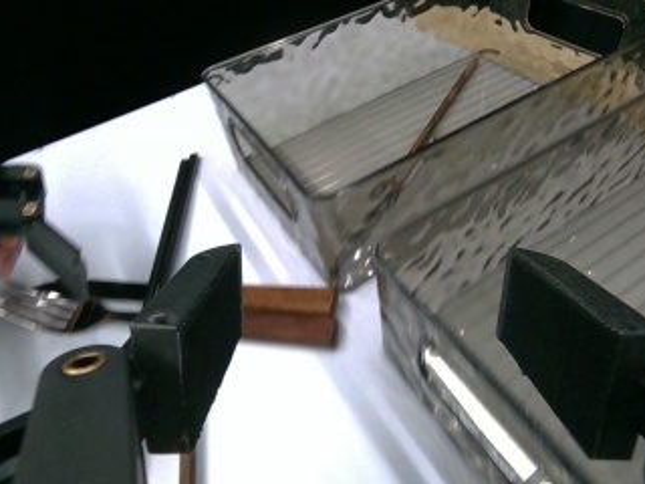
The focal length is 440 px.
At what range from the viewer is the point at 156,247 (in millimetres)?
294

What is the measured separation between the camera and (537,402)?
7.58 inches

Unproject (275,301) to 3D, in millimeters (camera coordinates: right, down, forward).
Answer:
(-25, 32, 237)

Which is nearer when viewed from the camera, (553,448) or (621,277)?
(553,448)

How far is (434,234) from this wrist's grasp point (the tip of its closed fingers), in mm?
82

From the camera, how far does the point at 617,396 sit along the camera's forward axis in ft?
0.221

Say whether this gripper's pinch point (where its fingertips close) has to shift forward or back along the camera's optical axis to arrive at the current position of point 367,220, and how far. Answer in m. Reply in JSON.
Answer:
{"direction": "forward", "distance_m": 0.099}

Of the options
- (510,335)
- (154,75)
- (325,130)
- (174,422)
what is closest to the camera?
(174,422)

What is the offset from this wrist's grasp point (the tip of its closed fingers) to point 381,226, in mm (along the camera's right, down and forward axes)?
(20, -14, 109)

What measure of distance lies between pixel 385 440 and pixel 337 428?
22mm

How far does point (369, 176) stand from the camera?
0.637 ft

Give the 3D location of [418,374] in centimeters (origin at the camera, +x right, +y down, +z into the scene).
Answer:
(4.1, 5.6, 18.6)

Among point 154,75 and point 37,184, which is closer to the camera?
point 37,184

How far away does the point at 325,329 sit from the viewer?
222 millimetres

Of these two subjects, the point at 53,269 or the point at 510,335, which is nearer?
the point at 510,335

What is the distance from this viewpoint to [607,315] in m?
0.069

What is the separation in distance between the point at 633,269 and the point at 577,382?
0.646 feet

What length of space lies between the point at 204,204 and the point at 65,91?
293 mm

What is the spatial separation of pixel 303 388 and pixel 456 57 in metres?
0.319

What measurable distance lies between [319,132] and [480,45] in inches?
6.93

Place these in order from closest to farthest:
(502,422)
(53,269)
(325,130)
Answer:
1. (502,422)
2. (53,269)
3. (325,130)

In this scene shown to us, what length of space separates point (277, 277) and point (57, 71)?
1.279 ft

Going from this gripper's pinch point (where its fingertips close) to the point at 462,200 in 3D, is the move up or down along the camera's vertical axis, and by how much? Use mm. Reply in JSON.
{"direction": "up", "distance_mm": 24}

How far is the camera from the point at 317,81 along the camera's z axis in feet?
1.083

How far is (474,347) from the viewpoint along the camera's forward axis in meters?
0.213

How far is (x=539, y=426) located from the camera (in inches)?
4.62

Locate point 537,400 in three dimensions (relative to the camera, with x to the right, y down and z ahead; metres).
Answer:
(0.096, 0.071, 0.193)
